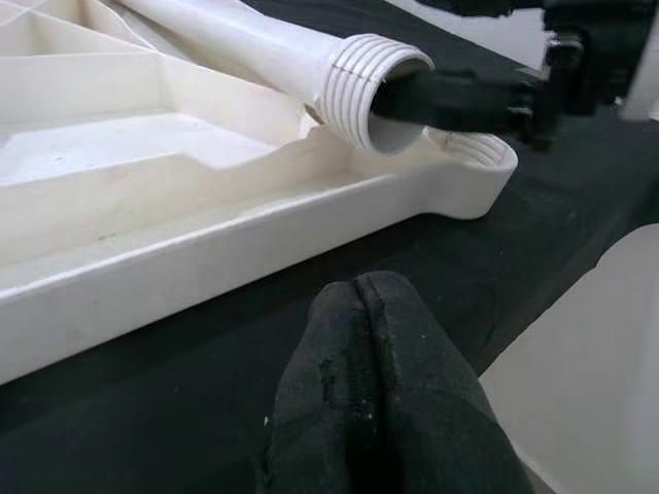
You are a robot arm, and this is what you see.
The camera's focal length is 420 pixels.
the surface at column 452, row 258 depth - 23.7 cm
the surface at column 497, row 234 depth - 26.3 cm
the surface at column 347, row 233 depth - 21.0 cm
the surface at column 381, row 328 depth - 7.1 cm
